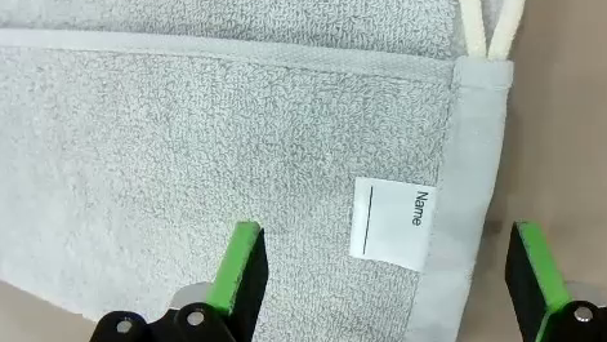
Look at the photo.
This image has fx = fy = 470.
For the white label at x=392, y=217, the width is 28 mm.
